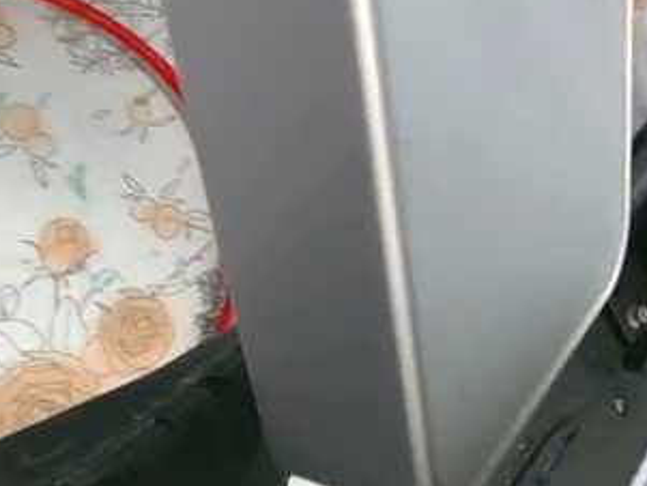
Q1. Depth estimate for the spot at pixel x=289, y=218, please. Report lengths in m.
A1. about 0.095 meters

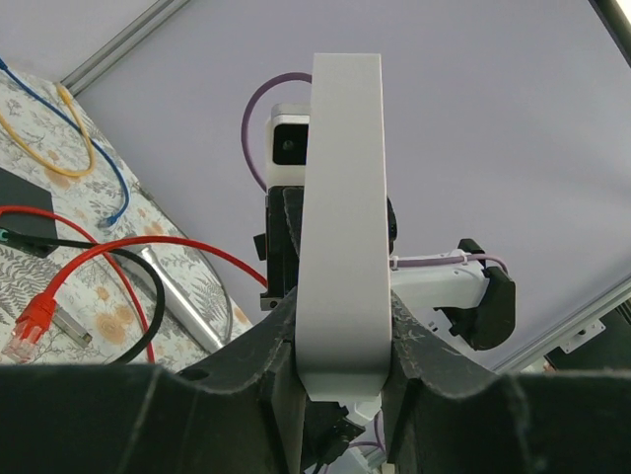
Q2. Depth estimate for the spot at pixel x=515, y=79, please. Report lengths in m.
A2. about 0.834 meters

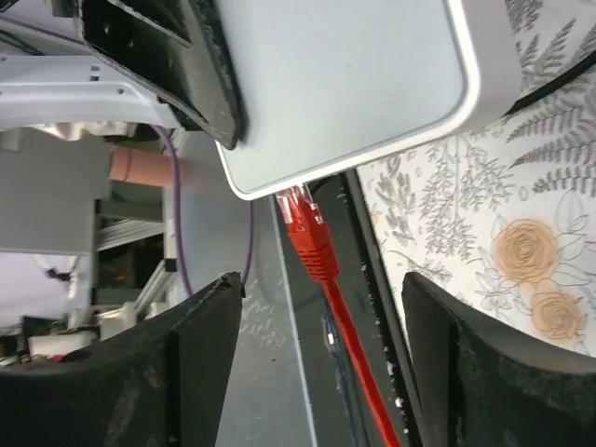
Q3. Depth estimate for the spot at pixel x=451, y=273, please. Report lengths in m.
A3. about 0.281 meters

